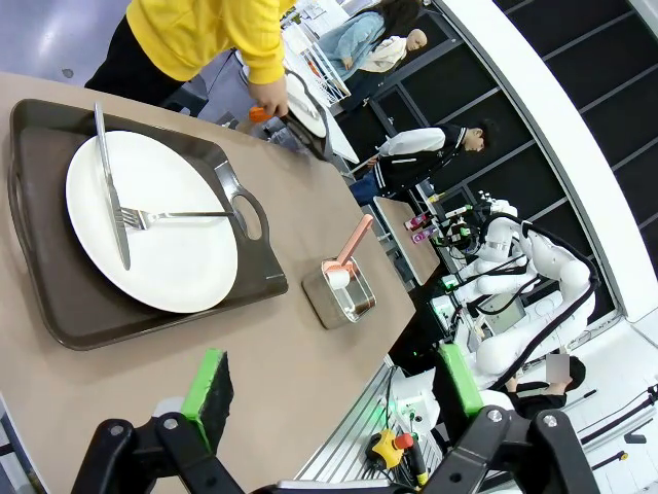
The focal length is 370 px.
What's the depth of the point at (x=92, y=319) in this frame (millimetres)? around 298 mm
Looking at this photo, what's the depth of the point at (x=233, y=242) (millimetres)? around 516 mm
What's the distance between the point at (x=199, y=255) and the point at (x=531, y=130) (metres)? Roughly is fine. around 4.19 m
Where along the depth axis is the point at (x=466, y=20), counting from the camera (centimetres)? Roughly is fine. around 355 cm
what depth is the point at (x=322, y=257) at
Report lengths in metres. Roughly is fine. around 0.81 m
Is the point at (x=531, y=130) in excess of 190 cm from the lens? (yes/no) yes
